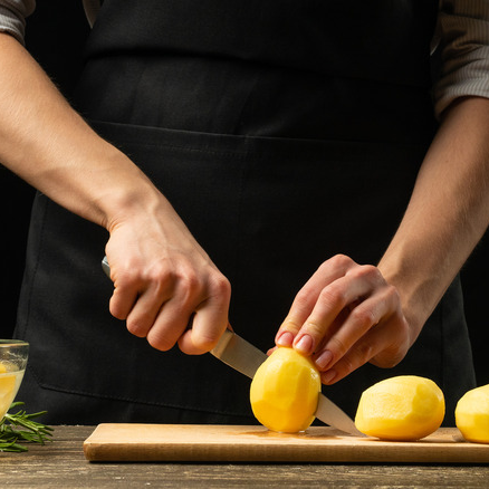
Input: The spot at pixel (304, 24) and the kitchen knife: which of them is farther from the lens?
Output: the spot at pixel (304, 24)
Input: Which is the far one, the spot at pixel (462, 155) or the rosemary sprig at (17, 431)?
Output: the spot at pixel (462, 155)
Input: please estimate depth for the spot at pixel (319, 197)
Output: 1.54m
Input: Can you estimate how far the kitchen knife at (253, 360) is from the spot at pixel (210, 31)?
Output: 0.39m
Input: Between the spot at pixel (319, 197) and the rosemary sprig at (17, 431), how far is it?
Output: 0.44m
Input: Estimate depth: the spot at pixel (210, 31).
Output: 1.53m
